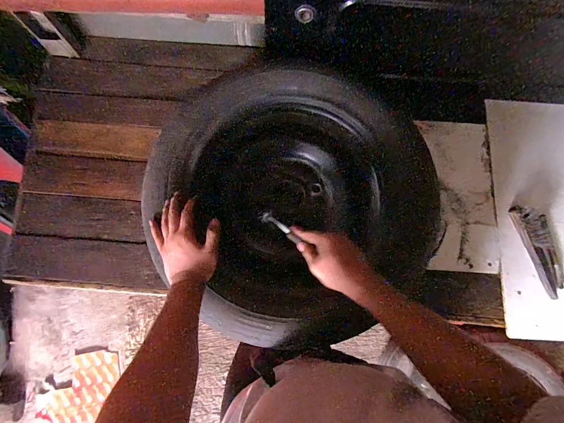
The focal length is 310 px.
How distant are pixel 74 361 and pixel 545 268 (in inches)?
66.26

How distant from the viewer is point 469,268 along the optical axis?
68.4cm

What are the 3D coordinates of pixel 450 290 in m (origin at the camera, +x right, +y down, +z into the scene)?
(0.362, 0.171, 0.666)

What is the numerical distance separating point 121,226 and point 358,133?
1.829ft

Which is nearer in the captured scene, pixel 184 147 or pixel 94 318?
pixel 184 147

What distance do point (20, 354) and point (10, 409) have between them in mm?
216

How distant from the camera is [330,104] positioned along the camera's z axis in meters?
0.59

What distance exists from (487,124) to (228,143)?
623mm

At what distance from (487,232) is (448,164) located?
0.18 metres

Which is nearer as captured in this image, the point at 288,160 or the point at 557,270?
the point at 288,160

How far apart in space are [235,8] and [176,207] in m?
0.47

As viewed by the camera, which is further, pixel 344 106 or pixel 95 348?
pixel 95 348

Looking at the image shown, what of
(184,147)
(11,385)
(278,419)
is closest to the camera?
(278,419)

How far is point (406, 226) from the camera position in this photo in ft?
2.13

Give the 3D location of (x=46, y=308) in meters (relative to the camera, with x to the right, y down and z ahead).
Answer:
(-1.028, 0.422, 1.296)

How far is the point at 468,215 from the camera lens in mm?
706

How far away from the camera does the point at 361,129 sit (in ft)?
1.95

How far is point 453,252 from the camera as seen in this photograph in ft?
2.26

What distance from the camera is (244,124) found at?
1.949 ft

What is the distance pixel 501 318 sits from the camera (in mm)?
665

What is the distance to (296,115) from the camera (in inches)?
23.65

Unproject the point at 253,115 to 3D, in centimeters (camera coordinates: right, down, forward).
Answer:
(-5.5, -18.7, 59.8)

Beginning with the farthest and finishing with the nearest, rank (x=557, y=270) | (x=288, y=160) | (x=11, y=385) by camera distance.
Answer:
1. (x=11, y=385)
2. (x=557, y=270)
3. (x=288, y=160)
